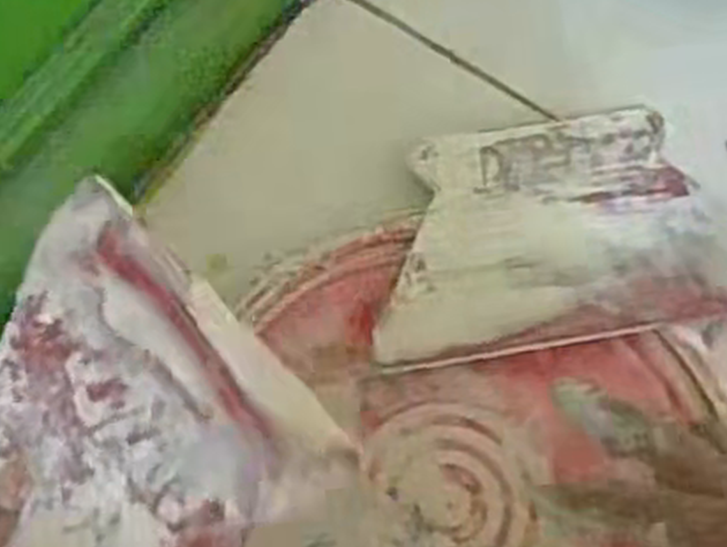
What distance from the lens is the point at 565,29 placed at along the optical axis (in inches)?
25.93

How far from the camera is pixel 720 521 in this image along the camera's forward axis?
1.355 ft

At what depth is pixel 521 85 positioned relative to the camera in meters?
0.650

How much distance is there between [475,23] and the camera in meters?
0.673

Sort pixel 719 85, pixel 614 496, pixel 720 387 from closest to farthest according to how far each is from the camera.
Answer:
pixel 614 496 → pixel 720 387 → pixel 719 85

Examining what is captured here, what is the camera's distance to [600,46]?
647 millimetres

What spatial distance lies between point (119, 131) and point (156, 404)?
0.607 feet

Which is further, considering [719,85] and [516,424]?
[719,85]

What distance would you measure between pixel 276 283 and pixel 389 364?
3.18 inches

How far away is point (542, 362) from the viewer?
559 millimetres

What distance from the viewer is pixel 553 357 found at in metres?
0.559

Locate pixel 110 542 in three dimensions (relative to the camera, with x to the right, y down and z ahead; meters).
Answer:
(-0.105, 0.110, 0.447)

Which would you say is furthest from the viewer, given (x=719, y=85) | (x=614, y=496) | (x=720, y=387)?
(x=719, y=85)

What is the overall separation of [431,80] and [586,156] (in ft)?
0.315

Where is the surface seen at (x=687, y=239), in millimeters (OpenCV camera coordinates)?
(166, -19, 558)

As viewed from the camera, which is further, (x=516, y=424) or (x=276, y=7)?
(x=276, y=7)

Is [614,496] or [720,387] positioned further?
[720,387]

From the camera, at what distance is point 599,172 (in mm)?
579

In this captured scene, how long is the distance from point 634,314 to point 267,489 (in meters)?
0.207

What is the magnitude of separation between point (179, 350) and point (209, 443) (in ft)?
0.135

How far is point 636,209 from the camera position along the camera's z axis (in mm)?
569

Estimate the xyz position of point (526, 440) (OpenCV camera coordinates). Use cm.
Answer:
(8.0, 8.1, 54.8)

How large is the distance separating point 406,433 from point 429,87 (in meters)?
0.192
